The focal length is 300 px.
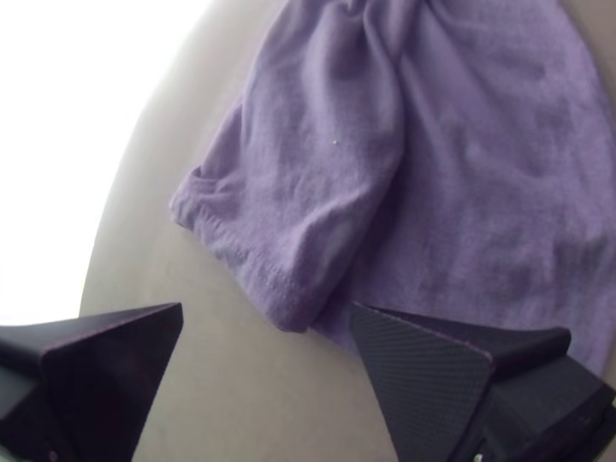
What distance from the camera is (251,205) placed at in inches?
6.72

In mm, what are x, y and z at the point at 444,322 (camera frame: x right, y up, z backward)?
(37, -24, -70)

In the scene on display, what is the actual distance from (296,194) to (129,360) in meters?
0.114

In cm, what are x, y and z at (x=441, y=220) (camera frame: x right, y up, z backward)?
(6.6, 0.5, -13.6)

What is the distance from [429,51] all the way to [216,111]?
0.163 meters

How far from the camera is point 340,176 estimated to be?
0.461 feet

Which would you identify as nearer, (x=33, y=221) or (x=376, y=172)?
(x=376, y=172)

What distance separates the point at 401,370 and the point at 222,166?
6.44 inches

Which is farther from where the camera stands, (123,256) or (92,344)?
(123,256)

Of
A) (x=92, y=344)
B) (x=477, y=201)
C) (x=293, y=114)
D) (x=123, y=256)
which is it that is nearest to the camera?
(x=92, y=344)

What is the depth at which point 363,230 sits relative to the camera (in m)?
0.134

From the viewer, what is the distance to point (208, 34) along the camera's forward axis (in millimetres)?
240

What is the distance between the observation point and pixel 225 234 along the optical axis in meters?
0.171

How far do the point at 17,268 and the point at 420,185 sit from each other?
1.620 ft

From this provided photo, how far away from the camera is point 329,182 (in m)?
0.144

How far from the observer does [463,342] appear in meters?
0.054

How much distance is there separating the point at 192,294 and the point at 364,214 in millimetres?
136

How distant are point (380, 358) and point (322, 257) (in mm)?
56

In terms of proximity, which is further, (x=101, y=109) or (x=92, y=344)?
(x=101, y=109)

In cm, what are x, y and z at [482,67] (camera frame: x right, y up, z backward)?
(10.7, 9.5, -13.2)

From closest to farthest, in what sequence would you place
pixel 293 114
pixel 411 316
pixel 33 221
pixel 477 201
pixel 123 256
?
pixel 411 316 < pixel 477 201 < pixel 293 114 < pixel 123 256 < pixel 33 221

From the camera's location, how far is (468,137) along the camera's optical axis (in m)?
0.134

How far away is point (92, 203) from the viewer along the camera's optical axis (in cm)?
29.1
